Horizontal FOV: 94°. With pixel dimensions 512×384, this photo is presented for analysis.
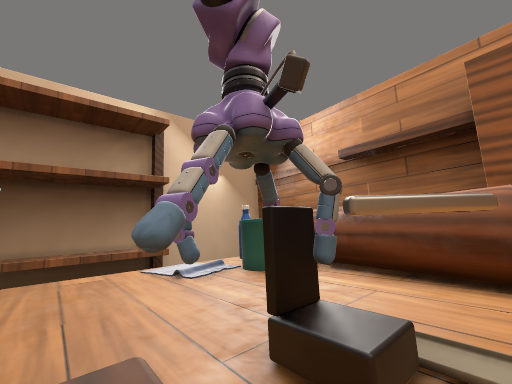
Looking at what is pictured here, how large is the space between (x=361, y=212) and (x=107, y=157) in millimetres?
1545

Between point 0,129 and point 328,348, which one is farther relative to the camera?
point 0,129

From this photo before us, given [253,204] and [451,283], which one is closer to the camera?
[451,283]

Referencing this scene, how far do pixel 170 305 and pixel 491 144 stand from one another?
45.63 inches

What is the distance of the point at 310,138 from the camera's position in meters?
1.707

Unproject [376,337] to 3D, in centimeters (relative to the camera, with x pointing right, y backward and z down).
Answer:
(8.8, -17.6, 10.7)

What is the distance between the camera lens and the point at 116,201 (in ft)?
4.583

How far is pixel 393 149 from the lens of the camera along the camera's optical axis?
126.8 cm

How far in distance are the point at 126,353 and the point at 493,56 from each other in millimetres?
1360

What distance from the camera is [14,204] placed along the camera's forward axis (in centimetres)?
112.4

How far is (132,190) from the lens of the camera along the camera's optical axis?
1461mm

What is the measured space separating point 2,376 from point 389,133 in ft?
4.998

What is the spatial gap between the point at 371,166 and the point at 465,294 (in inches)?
42.04

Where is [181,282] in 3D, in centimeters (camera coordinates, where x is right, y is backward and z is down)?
(-18.3, -58.8, 22.2)

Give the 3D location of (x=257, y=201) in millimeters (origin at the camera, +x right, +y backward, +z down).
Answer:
(13, -2098, 83)

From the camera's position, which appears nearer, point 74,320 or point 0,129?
point 74,320

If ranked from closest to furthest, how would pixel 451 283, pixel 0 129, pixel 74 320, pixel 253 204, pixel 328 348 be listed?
pixel 328 348
pixel 74 320
pixel 451 283
pixel 0 129
pixel 253 204

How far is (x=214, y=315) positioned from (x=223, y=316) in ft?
0.050

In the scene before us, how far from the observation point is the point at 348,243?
63.9 cm

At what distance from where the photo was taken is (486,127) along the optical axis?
88.2 centimetres

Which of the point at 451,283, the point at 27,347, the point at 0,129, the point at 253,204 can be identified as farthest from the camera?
the point at 253,204

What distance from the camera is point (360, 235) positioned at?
0.602 meters

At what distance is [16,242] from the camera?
111.0 centimetres
